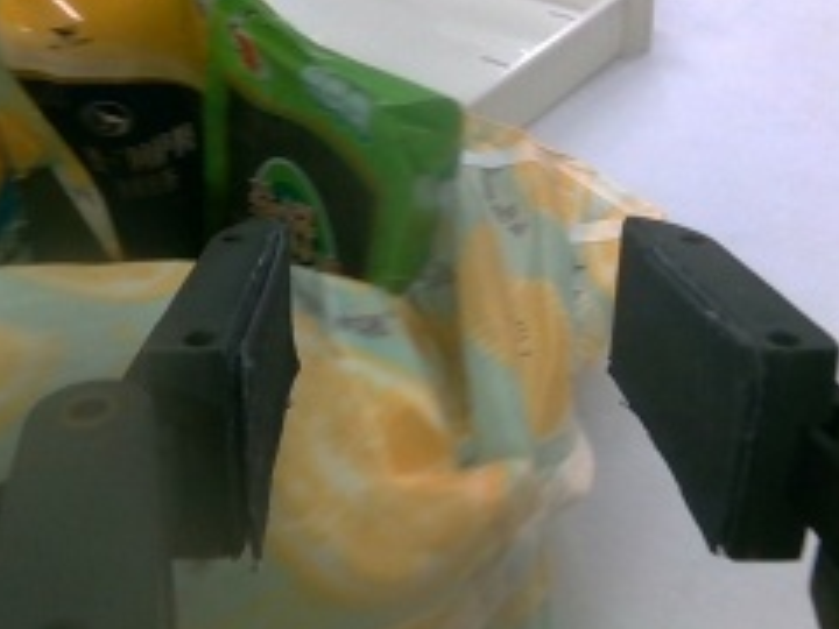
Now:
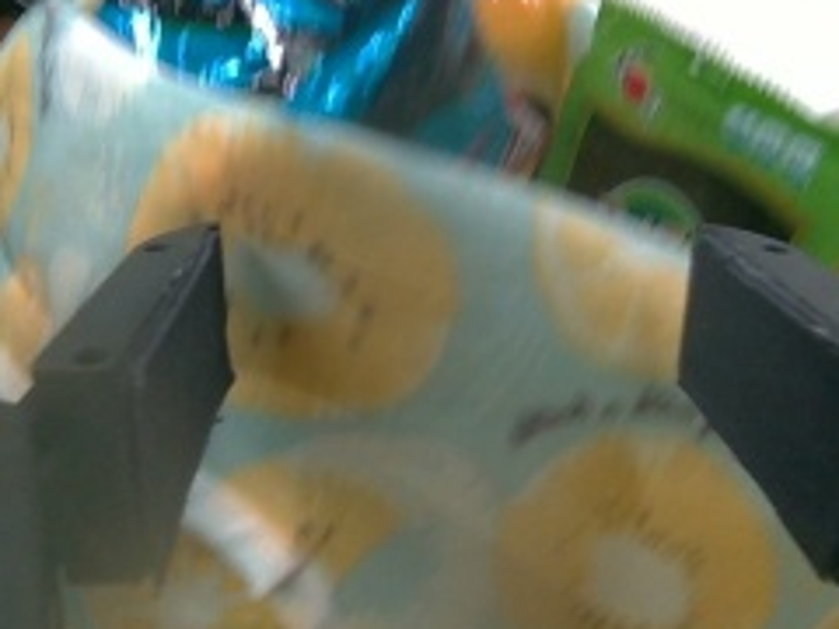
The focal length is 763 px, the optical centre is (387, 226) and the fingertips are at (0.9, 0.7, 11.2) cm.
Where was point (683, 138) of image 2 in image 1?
[288, 99]
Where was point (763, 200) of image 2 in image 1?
[351, 159]
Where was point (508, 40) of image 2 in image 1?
[81, 24]
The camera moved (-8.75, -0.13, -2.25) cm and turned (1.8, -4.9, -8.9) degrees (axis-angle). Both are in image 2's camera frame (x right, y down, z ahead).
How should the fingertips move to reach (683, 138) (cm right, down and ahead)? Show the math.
In image 1: (288, 99)
Lens distortion: small
Without the rotation = (288, 99) rotated by (-1.8, 4.9, 8.9) degrees = (373, 116)
Disparity in x = 373 - 683 = -310 px
Pixels from centre = 373 - 387 = -14 px
Depth = (focal length * move right - pixels from centre * move ahead) / disparity = (763 * (-8.75) - (-14) * (-2.25)) / (-310) = (-6676.25 - 31.5) / (-310) = -6707.75 / (-310) = 21.6 cm
Right of the camera = (x - centre x) * depth / focal length = (683 - 387) * 21.6 / 763 = 8.4 cm
Down from the camera = (y - centre y) * depth / focal length = (138 - 226) * 21.6 / 763 = -2.5 cm
Offset = (right, down, depth) - fingertips = (8.4, -2.5, 21.6) - (0.9, 0.7, 11.2) = (7.5, -3.2, 10.4) cm
Would the fingertips close on that exact spot? no
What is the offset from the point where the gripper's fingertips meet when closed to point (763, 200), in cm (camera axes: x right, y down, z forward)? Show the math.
In image 1: (351, 159)
Lens distortion: small
Without the rotation = (351, 159) rotated by (-1.8, 4.9, 8.9) degrees = (425, 183)
Disparity in x = 425 - 763 = -338 px
Pixels from centre = 425 - 387 = 38 px
Depth = (focal length * move right - pixels from centre * move ahead) / disparity = (763 * (-8.75) - 38 * (-2.25)) / (-338) = (-6676.25 - (-85.5)) / (-338) = -6590.75 / (-338) = 19.5 cm
Right of the camera = (x - centre x) * depth / focal length = (763 - 387) * 19.5 / 763 = 9.6 cm
Down from the camera = (y - centre y) * depth / focal length = (200 - 226) * 19.5 / 763 = -0.7 cm
Offset = (right, down, depth) - fingertips = (9.6, -0.7, 19.5) - (0.9, 0.7, 11.2) = (8.7, -1.4, 8.3) cm
Would the fingertips close on that exact spot? no
